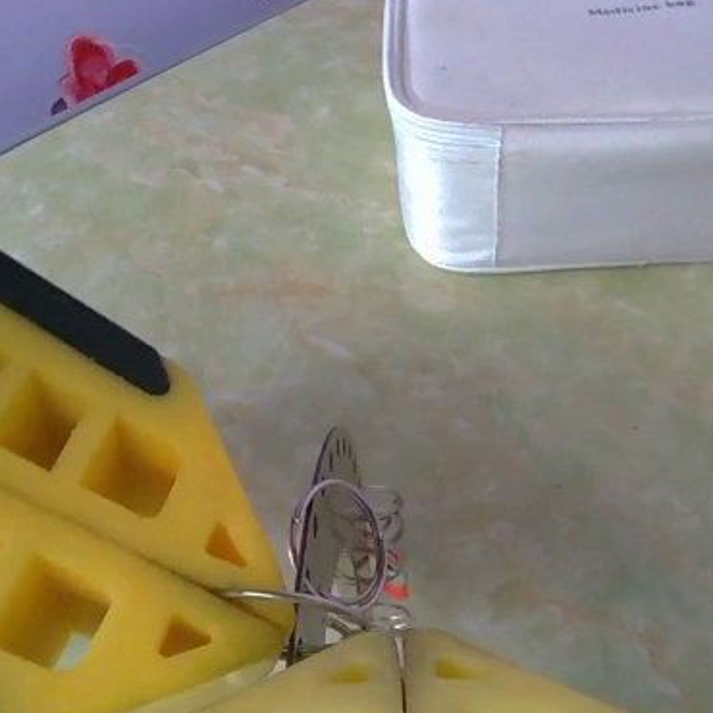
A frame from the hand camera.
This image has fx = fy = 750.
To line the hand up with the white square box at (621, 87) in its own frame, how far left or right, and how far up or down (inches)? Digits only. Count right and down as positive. [+4.1, -1.9]
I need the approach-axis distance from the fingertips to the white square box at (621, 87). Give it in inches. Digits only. 11.7
